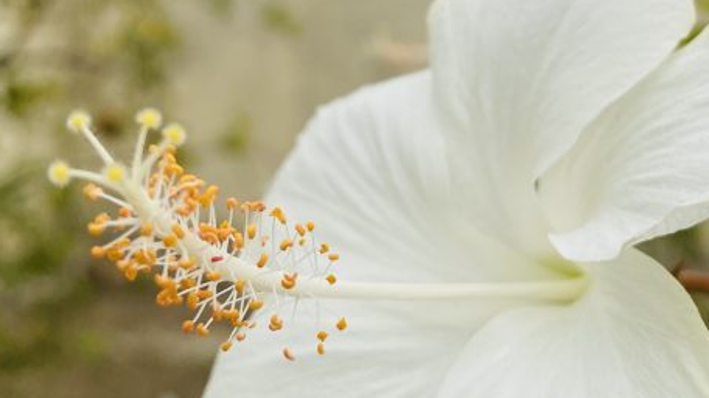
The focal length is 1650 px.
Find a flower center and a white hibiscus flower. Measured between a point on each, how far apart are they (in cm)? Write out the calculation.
Flower center: pixel (230, 247), depth ≈ 22.7 cm
White hibiscus flower: pixel (507, 317), depth ≈ 21.1 cm
Offset in the image plane ≈ 3.8 cm
Depth offset = 22.7 − 21.1 = 1.6 cm
Total distance = √(offset in the image plane² + depth offset²) = √(3.8² + 1.6²) = 4.1 cm
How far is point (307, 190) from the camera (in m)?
0.245
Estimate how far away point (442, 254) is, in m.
0.233
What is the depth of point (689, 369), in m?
0.184
